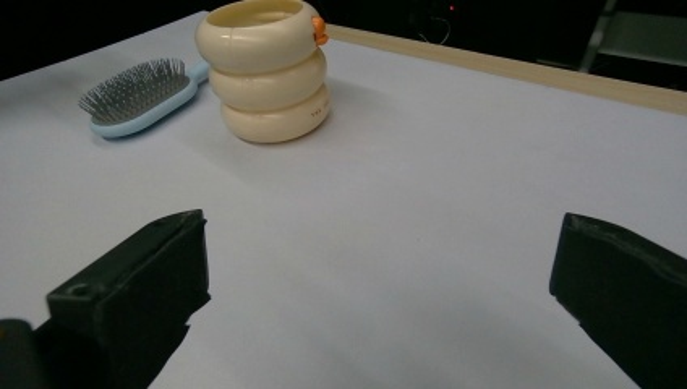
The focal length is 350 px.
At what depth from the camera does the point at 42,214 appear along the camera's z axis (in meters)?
0.275

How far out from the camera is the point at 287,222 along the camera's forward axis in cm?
24.4

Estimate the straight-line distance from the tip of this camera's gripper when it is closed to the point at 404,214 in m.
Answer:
0.131

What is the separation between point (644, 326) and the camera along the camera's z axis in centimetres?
6.1

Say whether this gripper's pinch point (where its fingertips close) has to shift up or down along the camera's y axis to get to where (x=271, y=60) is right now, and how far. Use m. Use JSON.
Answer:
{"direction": "up", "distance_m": 0.106}

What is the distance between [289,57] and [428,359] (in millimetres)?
224

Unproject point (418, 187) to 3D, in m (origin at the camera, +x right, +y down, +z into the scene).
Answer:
(0.055, -0.005, 0.258)

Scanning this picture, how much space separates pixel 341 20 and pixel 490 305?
1.520 meters

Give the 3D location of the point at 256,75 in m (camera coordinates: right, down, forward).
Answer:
(-0.066, -0.092, 0.270)

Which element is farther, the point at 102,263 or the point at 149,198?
the point at 149,198

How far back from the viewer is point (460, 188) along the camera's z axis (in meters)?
0.253

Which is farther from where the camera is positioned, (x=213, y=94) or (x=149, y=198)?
(x=213, y=94)

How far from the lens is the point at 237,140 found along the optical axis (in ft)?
1.067

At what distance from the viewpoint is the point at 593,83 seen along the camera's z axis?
383 mm

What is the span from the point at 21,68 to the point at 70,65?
4.12 inches

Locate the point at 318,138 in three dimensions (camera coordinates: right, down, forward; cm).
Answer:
(-2.2, -5.0, 31.7)

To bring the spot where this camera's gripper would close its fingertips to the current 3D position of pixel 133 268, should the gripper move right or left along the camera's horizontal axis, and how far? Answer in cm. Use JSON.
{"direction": "left", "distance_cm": 4.6}

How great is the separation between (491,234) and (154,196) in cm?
25.0

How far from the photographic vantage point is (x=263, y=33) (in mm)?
254

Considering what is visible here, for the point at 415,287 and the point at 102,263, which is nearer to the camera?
the point at 102,263

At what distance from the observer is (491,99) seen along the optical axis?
339 mm

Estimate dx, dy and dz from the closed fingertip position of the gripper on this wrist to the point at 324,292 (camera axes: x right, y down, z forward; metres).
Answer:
(-0.019, 0.050, 0.089)

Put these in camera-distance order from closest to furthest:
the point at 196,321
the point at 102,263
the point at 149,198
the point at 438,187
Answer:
the point at 102,263 → the point at 196,321 → the point at 438,187 → the point at 149,198

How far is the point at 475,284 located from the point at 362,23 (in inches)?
57.82

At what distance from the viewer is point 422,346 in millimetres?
174

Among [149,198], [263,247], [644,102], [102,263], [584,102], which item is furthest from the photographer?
[644,102]

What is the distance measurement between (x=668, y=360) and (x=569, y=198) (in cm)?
20.3
